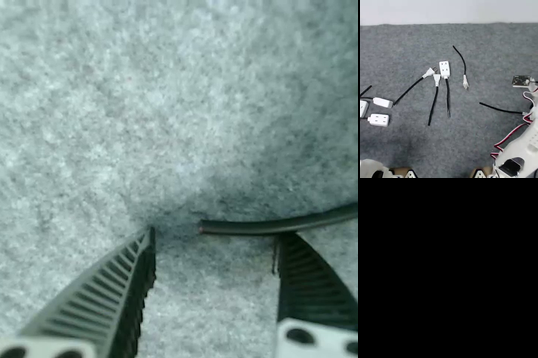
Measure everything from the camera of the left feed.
(1) Let me know the depth of the spot at <281, 148>.
Solution: approximately 14.2 centimeters
(2) how far is it the spot at <308, 172> to the spot at <340, 229>
Solution: approximately 3.9 centimeters
(3) How far into the scene is the spot at <195, 149>, counting from the camera?
Solution: approximately 14.3 centimeters
(4) I'd like to know the distance between the spot at <195, 149> and the spot at <281, 148>.
Solution: approximately 3.6 centimeters
(5) Which is nearer to us in this shot, the spot at <340, 229> or the spot at <180, 33>?
Solution: the spot at <180, 33>
